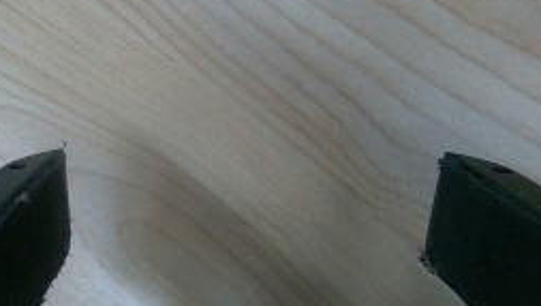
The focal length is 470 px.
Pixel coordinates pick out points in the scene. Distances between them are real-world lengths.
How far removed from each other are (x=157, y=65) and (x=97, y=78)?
18mm

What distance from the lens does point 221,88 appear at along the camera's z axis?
0.130m

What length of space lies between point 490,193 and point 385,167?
0.153 ft

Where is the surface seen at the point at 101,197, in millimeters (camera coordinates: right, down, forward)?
(-47, 13, 125)

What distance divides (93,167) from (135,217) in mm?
19

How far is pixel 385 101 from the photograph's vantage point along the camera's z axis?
0.435 ft

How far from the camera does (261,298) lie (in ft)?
0.409

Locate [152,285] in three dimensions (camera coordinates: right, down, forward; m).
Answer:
(-0.032, 0.036, 0.123)

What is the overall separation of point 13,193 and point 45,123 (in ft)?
0.207

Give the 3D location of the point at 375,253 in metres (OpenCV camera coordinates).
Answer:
(0.027, 0.027, 0.128)

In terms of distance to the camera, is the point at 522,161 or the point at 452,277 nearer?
the point at 452,277

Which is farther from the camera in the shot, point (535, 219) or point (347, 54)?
point (347, 54)

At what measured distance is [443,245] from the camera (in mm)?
97

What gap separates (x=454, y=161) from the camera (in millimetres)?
95

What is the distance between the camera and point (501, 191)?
0.083 metres

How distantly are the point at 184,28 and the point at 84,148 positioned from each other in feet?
0.146

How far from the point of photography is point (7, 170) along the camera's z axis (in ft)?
0.257

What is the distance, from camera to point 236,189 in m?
0.127

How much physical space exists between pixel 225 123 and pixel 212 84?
0.012 m

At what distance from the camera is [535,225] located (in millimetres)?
75
